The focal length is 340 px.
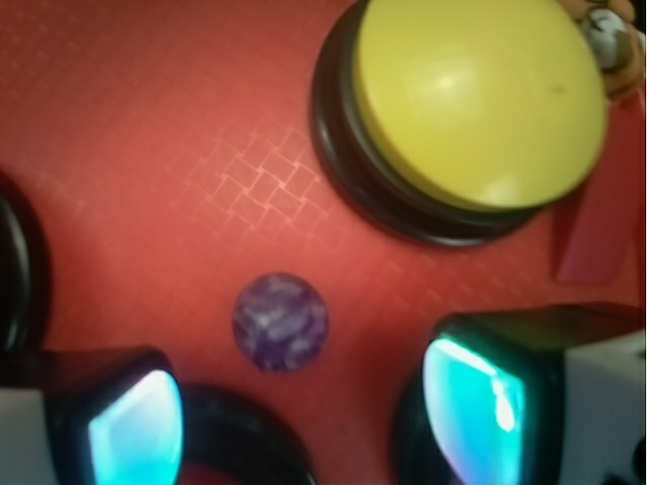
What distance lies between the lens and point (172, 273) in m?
0.103

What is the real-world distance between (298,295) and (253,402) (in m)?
0.043

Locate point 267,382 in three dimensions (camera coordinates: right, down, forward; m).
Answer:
(-0.013, 0.042, 0.104)

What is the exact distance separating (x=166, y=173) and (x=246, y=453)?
8.6 cm

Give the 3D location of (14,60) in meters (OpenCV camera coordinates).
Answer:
(-0.102, -0.065, 0.102)

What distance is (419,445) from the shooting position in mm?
99

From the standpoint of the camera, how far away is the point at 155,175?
0.104 metres

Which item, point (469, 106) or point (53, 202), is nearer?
point (469, 106)

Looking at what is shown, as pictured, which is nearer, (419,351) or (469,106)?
(469,106)

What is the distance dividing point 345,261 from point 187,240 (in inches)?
1.97

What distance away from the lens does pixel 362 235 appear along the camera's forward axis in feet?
0.355

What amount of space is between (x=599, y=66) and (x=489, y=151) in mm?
72

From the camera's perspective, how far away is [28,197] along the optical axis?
0.330 ft

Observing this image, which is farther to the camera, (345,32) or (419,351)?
(419,351)

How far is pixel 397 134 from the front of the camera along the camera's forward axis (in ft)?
0.247

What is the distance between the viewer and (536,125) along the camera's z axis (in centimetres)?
7.5

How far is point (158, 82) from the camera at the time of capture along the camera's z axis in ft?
0.345

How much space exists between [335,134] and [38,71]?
0.338ft

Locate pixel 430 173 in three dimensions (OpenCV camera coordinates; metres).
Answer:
(0.028, -0.017, 0.076)

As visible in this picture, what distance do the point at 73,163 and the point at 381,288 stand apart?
0.107m

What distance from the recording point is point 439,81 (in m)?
0.074
